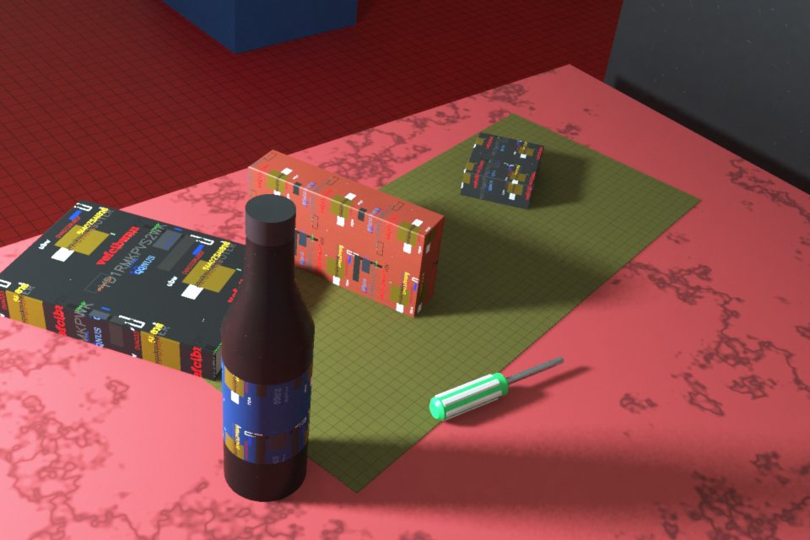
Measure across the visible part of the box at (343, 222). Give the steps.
Actual size ≈ 9.5 cm
Edge pixels: (322, 277), (359, 183)
Apparent size = √((359 − 322)² + (277 − 183)²) = 101 px
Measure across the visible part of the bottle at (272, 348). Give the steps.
Actual size ≈ 5.8 cm
Edge pixels: (222, 348), (313, 348)
Apparent size = 313 − 222 = 91 px
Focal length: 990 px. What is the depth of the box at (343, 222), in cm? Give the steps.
Depth = focal length × actual size ÷ apparent size = 990 × 9.5 ÷ 101 = 93.1 cm
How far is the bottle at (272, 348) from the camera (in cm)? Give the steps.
Depth = focal length × actual size ÷ apparent size = 990 × 5.8 ÷ 91 = 63.1 cm
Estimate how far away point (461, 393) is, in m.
0.776
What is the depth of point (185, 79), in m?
2.757
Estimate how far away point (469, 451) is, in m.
0.757
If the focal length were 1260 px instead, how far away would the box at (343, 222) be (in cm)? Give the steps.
Depth = focal length × actual size ÷ apparent size = 1260 × 9.5 ÷ 101 = 118.5 cm
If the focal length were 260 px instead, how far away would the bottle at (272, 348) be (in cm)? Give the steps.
Depth = focal length × actual size ÷ apparent size = 260 × 5.8 ÷ 91 = 16.6 cm
